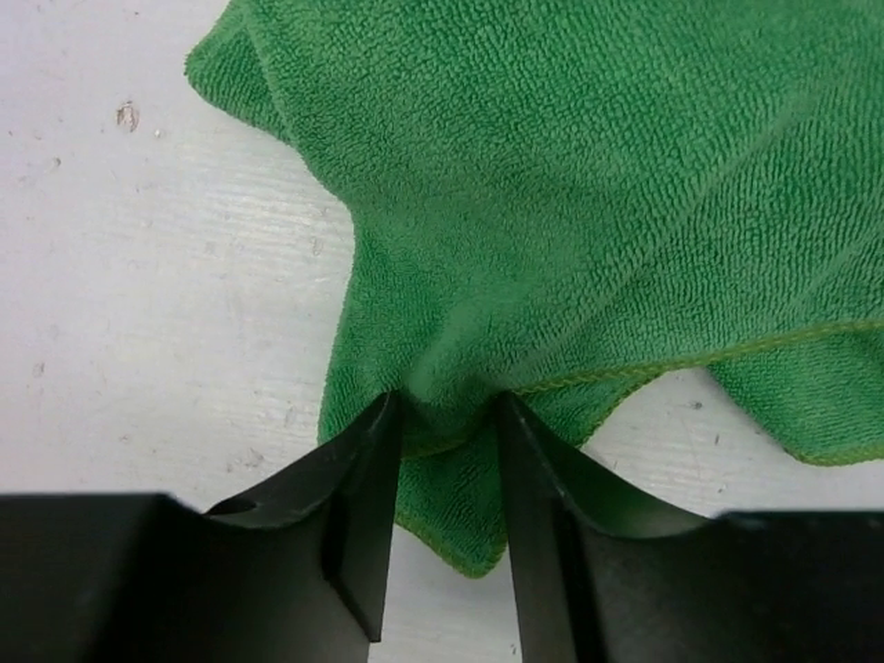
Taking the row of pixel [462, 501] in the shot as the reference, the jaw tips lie above it.
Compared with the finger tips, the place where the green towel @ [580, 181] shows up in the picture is higher.
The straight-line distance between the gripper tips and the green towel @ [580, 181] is 7.3 centimeters.
